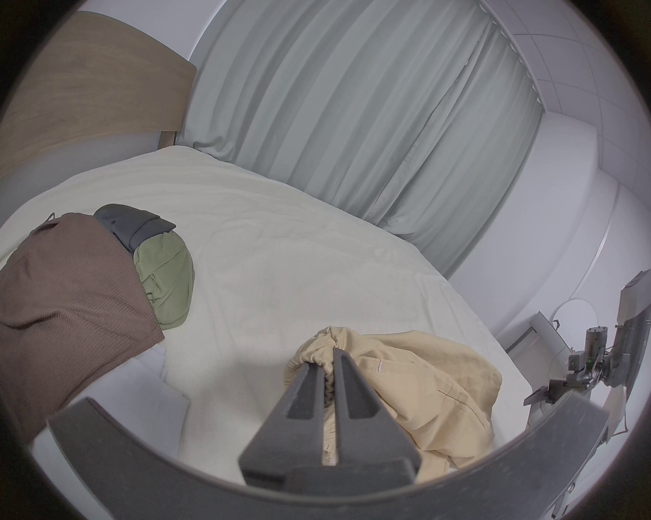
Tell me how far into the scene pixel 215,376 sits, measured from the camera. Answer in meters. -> ~0.15 m
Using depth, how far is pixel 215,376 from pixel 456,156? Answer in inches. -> ~69 in
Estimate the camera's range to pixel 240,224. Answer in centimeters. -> ~41 cm
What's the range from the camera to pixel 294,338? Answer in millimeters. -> ~242 mm
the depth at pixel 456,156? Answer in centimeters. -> ~106 cm
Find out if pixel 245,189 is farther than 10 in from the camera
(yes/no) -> yes
